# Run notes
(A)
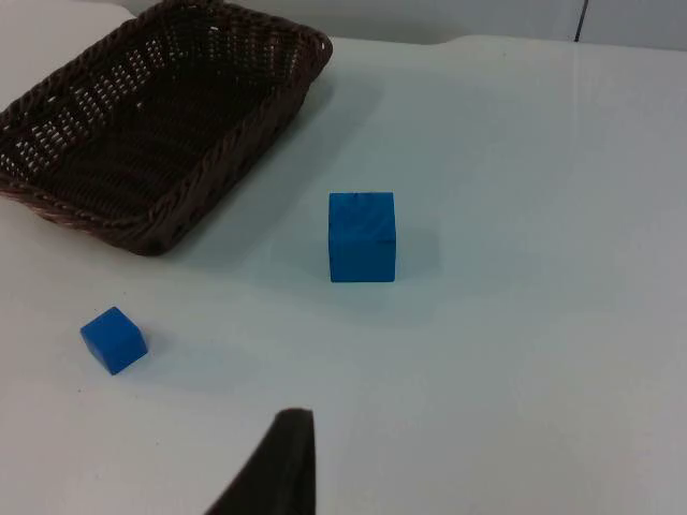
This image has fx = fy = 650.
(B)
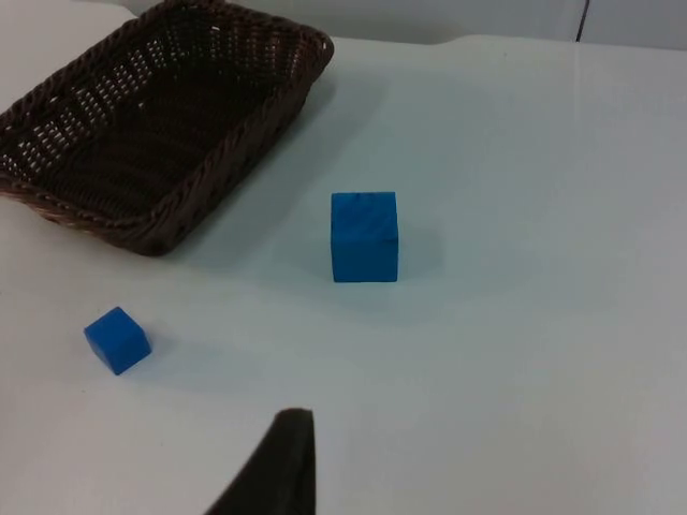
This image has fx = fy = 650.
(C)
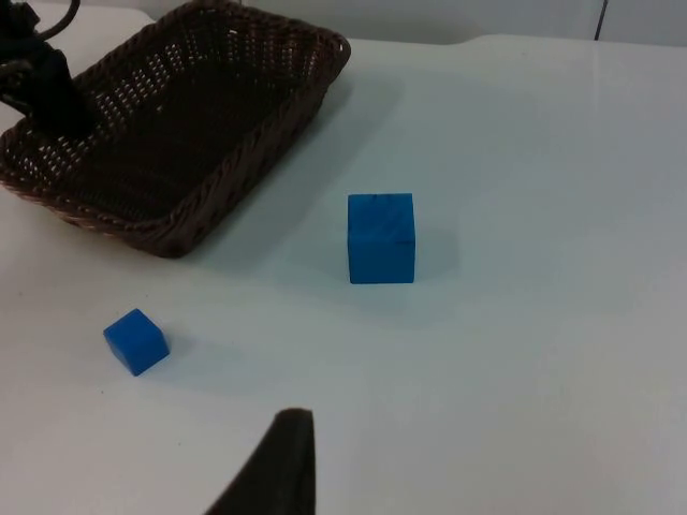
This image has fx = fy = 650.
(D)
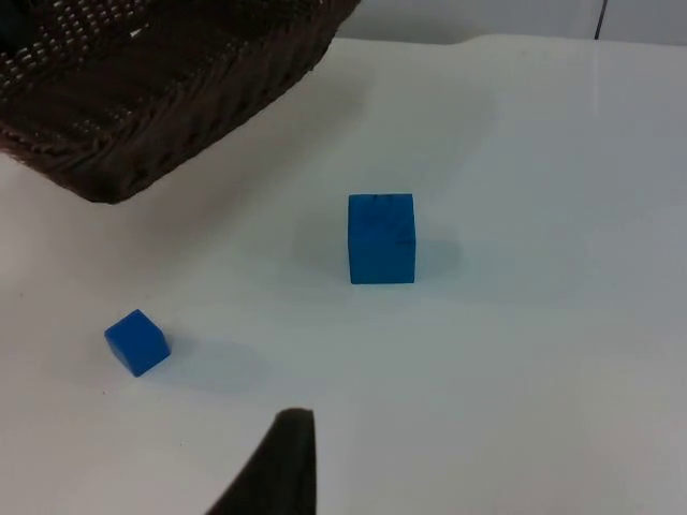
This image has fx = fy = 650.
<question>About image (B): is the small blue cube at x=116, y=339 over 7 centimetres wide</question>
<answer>no</answer>
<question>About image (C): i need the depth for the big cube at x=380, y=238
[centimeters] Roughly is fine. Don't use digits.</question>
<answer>forty-seven centimetres</answer>
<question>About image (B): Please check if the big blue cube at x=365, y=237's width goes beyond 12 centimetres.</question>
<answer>no</answer>
